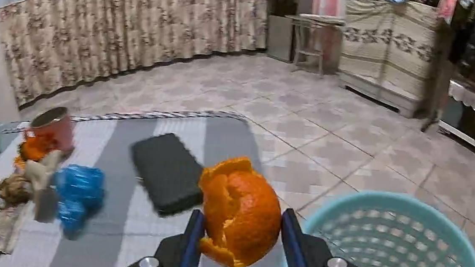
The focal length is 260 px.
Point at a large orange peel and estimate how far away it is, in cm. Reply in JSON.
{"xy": [241, 212], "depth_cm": 11.0}
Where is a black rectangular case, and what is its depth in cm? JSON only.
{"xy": [168, 172], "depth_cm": 33.2}
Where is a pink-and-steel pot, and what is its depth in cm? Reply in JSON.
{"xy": [52, 125], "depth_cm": 33.3}
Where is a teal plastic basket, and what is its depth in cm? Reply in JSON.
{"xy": [388, 249], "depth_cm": 31.1}
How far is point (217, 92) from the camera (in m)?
1.900
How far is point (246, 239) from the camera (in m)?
0.107
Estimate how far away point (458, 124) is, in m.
1.379
